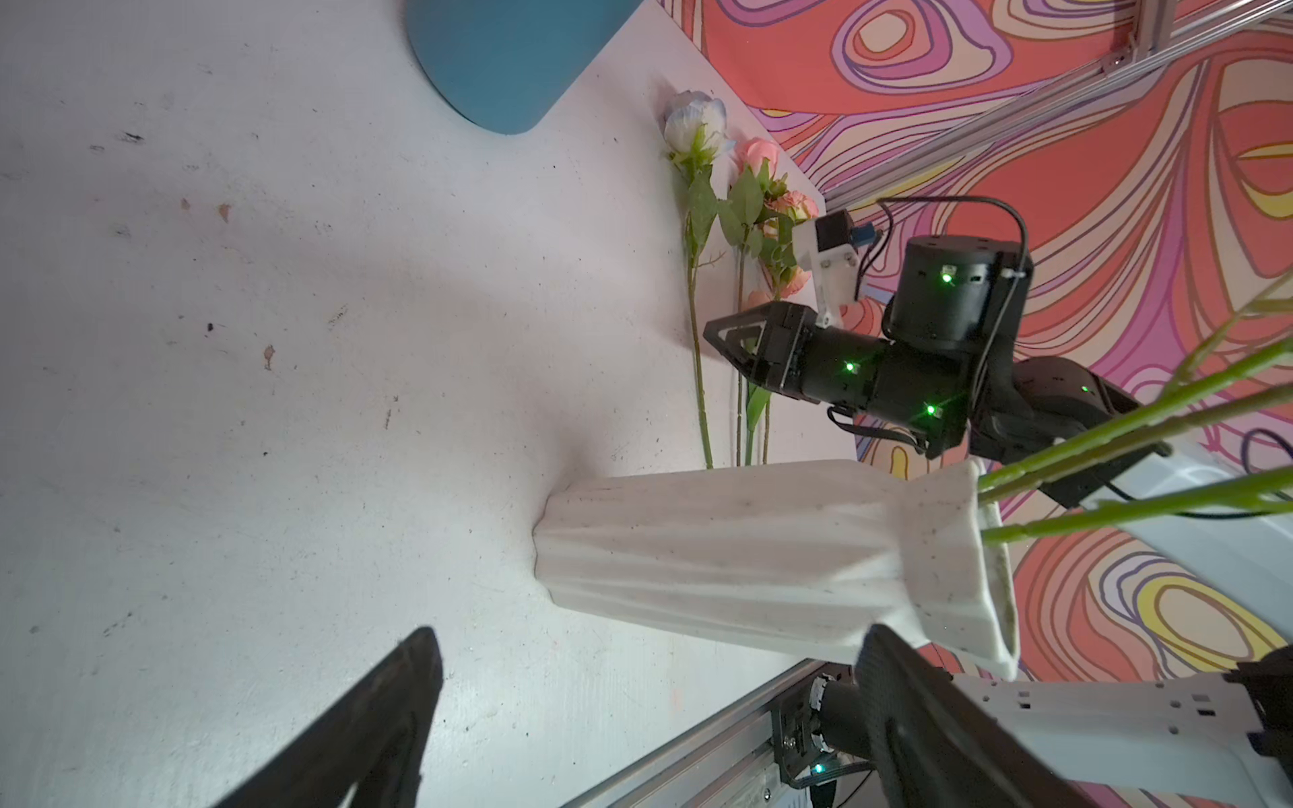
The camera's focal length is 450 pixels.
**How far does the toppled white vase at column 778, row 557 lie from the point of view of this shot in cm? A rough figure will do.**
18

**how far away is the pink rose at column 756, row 149 from the camera in this shot
In cm, please. A rough figure will do.**
58

**Compute the real length of the toppled white vase at column 778, row 557. In cm, please. A rough figure will do.**
24

